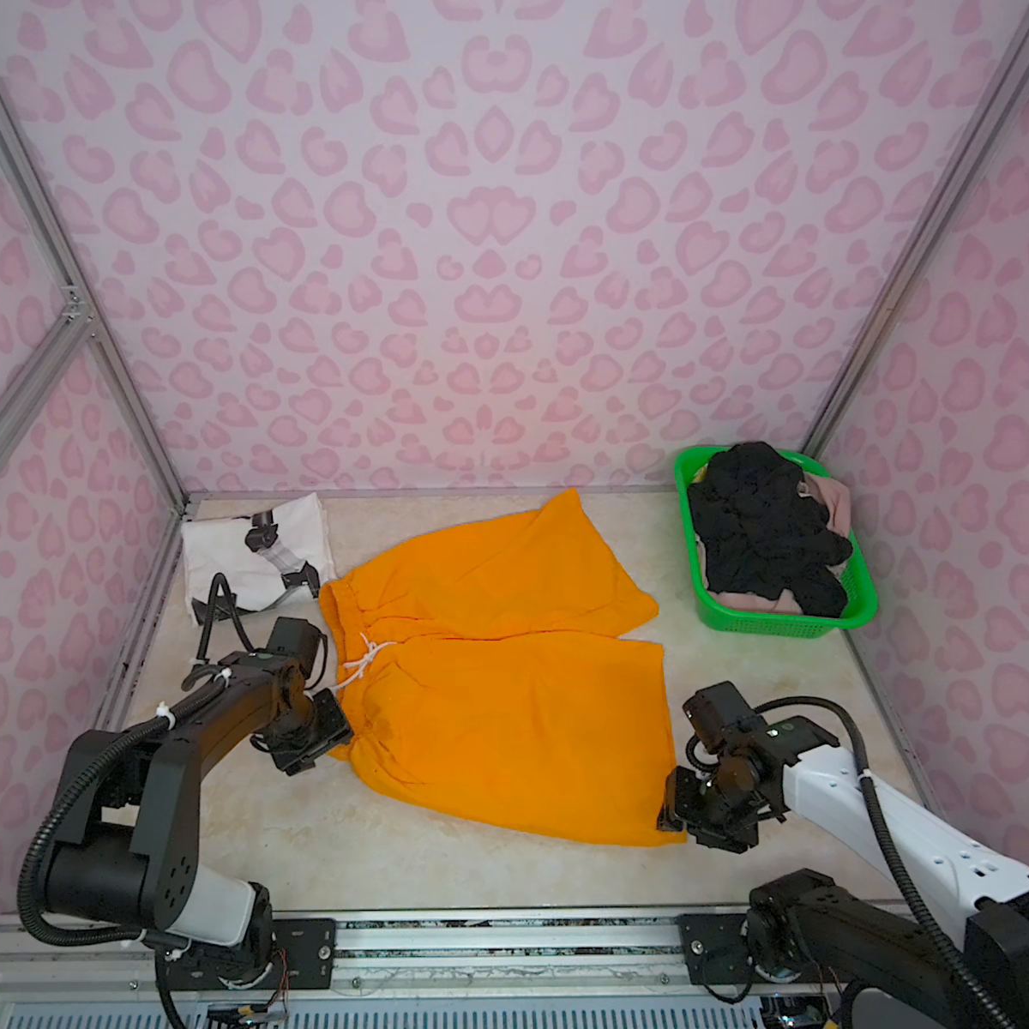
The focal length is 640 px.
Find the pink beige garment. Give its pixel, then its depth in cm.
(836, 497), 105.5 cm
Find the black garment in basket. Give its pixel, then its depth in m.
(762, 537), 1.020 m
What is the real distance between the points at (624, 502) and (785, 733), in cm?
66.1
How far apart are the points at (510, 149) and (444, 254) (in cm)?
16.0
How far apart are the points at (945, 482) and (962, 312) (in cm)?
22.7
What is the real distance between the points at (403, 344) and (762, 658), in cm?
75.9
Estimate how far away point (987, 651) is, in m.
0.83
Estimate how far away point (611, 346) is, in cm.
103.8
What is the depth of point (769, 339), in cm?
103.2
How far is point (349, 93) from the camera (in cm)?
78.3
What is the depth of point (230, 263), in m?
0.93
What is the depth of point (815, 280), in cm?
95.2
